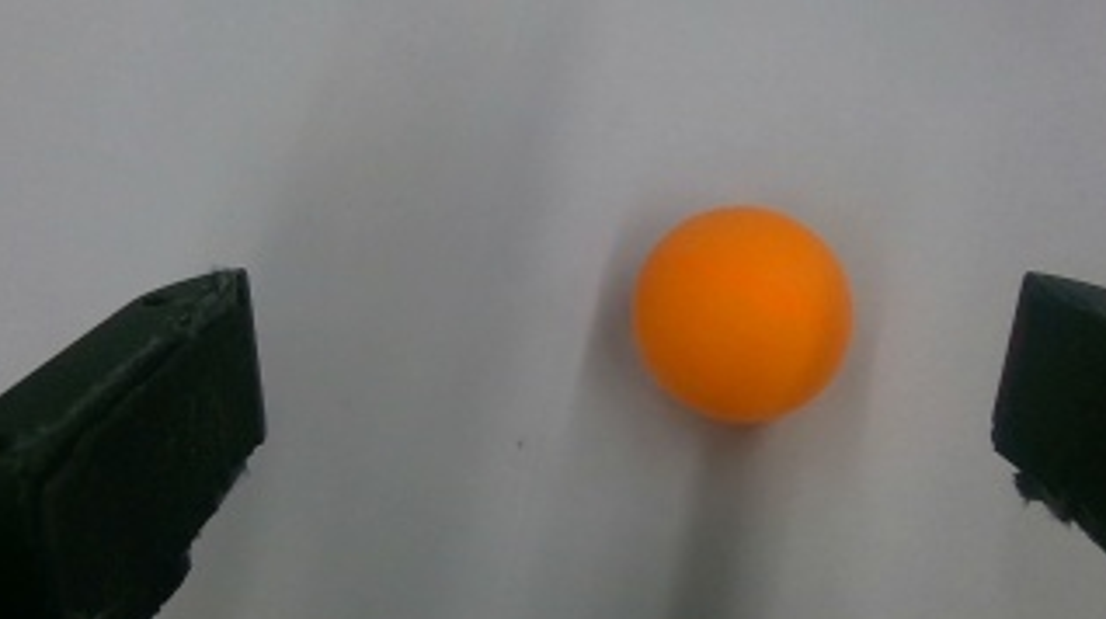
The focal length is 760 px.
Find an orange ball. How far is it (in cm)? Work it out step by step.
Location: (742, 304)
Edges: (634, 316), (850, 316)
Size in the image = 850 - 634 = 216 px
Actual size ≈ 3.8 cm
Distance = focal length · actual size / size in the image = 760 · 3.8 / 216 = 13.4 cm
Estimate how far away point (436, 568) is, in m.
0.163
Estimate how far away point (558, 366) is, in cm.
17.0
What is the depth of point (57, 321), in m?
0.196
